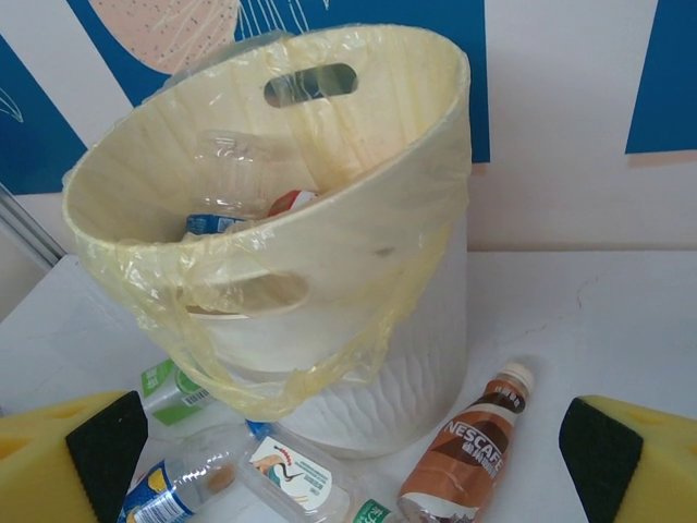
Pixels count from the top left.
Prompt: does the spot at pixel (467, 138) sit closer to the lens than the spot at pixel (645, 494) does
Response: no

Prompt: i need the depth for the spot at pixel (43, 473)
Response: 66 mm

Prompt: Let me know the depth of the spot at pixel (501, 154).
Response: 447 mm

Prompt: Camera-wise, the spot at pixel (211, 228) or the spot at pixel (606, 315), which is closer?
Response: the spot at pixel (211, 228)

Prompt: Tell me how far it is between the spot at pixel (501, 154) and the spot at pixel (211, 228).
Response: 302 mm

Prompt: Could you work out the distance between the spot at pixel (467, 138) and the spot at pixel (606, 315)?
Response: 305 mm

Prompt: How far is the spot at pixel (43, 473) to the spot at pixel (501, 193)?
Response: 484 mm

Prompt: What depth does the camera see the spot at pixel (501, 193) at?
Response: 481 mm

